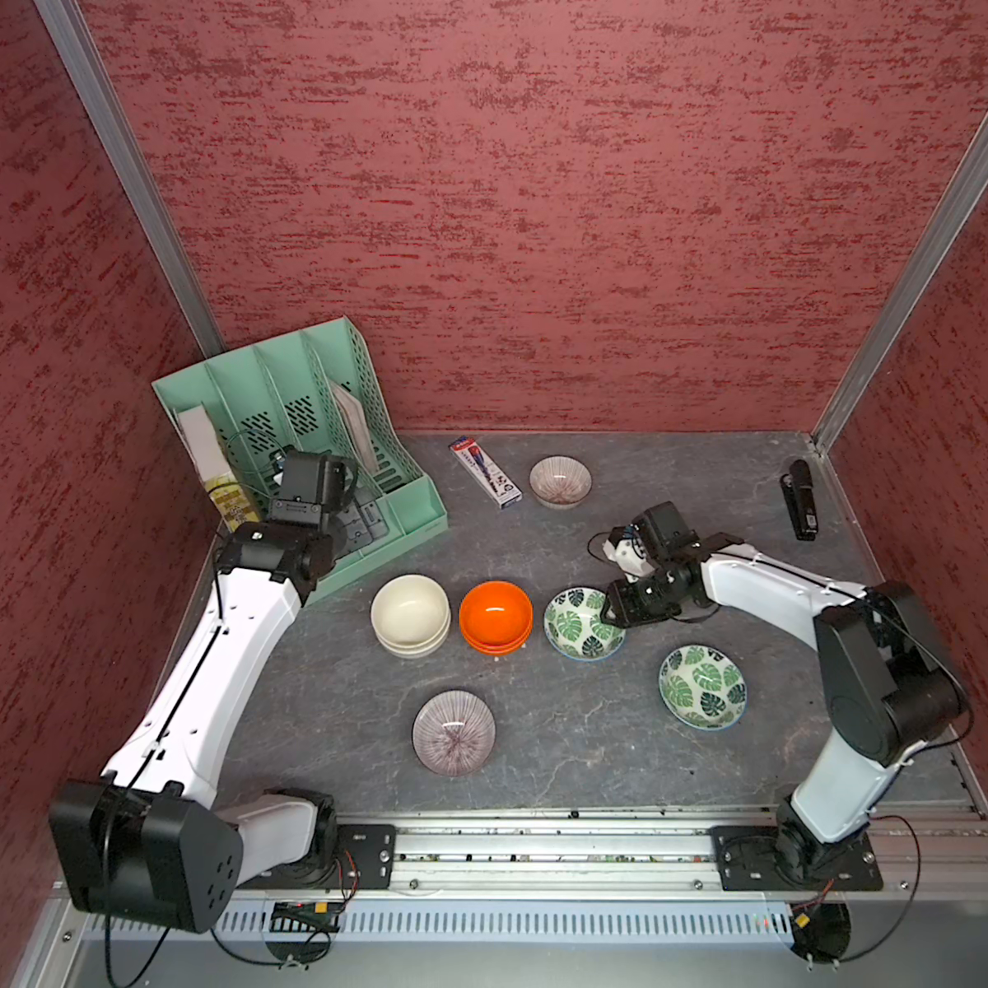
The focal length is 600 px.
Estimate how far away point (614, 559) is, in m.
0.897
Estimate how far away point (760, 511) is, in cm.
111.6
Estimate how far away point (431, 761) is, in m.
0.807
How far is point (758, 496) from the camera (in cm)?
113.7
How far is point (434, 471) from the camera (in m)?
1.166
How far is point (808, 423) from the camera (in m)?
1.249
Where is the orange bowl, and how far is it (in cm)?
(495, 618), 92.8 cm
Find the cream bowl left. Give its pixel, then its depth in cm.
(412, 612), 92.7 cm
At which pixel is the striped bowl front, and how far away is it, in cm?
(454, 732), 84.3 cm
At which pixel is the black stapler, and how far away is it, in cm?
(797, 484), 113.6 cm
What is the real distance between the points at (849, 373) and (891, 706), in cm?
83.8
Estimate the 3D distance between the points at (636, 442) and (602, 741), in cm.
60.3
